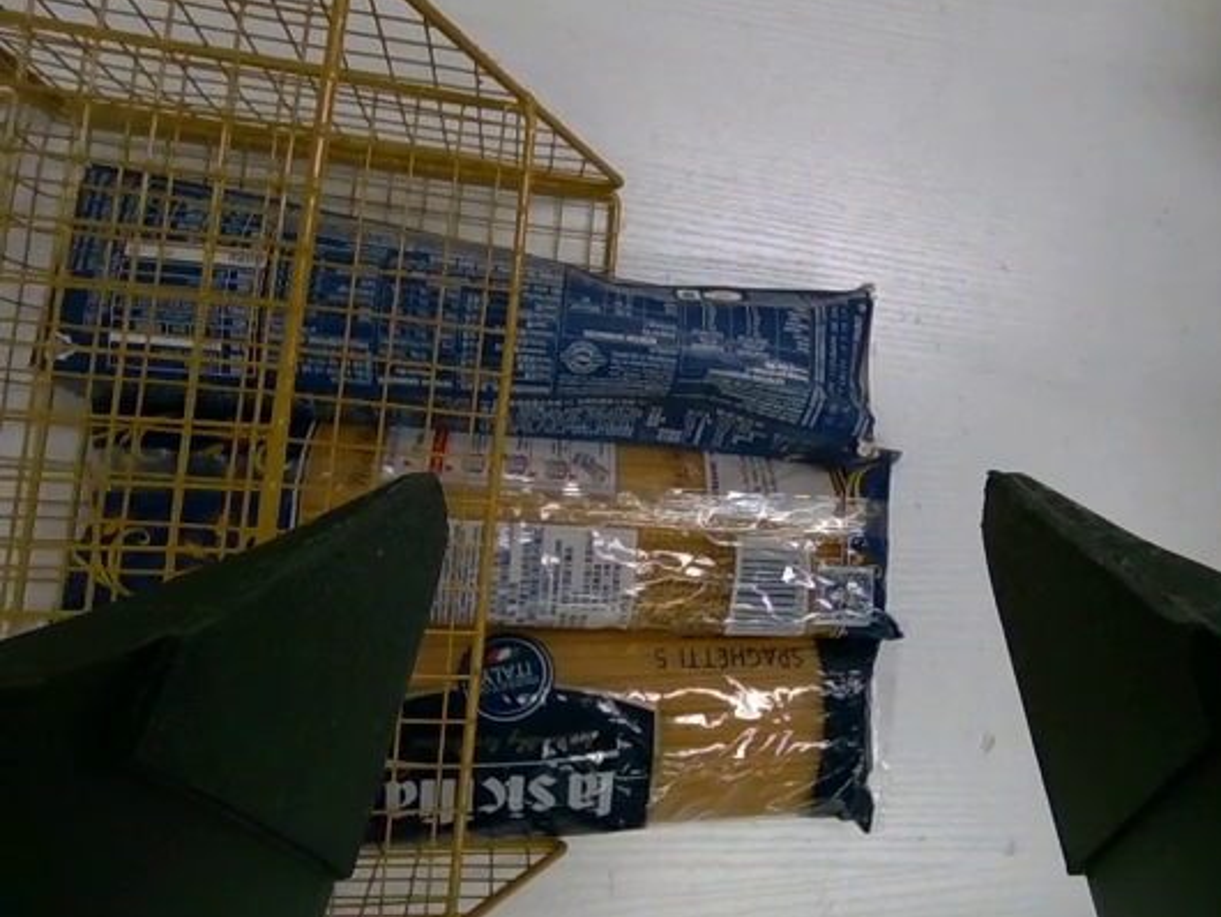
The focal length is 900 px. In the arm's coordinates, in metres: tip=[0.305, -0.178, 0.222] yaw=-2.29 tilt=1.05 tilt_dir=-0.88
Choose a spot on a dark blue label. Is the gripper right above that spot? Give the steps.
Dark blue label: at (604, 747)
Spot straight below the gripper: (595, 504)
Offset right in the picture: about 0.004 m
Offset up in the picture: about -0.082 m
Picture right, in the arm's axes = (cos(yaw), sin(yaw)) = (cos(-2.29), sin(-2.29)) = (-0.659, -0.752)
Picture up, in the arm's axes = (-sin(yaw), cos(yaw)) = (0.752, -0.659)
Move = offset right * picture right + offset up * picture up = 0.004 * (-0.659, -0.752) + (-0.082) * (0.752, -0.659) = (-0.064, 0.051) m
Goal = tip + move = (0.305, -0.178) + (-0.064, 0.051) = (0.241, -0.127) m
Length of the move = sqrt((-0.064)^2 + 0.051^2) = 0.082 m
Lined up (within 0.02 m)? 0.082 >= 0.02, so no
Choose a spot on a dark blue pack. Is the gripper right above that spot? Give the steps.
Dark blue pack: at (577, 337)
Spot straight below the gripper: (595, 504)
Offset right in the picture: about -0.010 m
Offset up in the picture: about 0.052 m
Picture right, in the arm's axes = (cos(yaw), sin(yaw)) = (cos(-2.29), sin(-2.29)) = (-0.659, -0.752)
Picture up, in the arm's axes = (-sin(yaw), cos(yaw)) = (0.752, -0.659)
Move = offset right * picture right + offset up * picture up = -0.010 * (-0.659, -0.752) + 0.052 * (0.752, -0.659) = (0.046, -0.027) m
Goal = tip + move = (0.305, -0.178) + (0.046, -0.027) = (0.351, -0.205) m
Length of the move = sqrt(0.046^2 + (-0.027)^2) = 0.053 m
Lined up (within 0.02 m)? 0.053 >= 0.02, so no
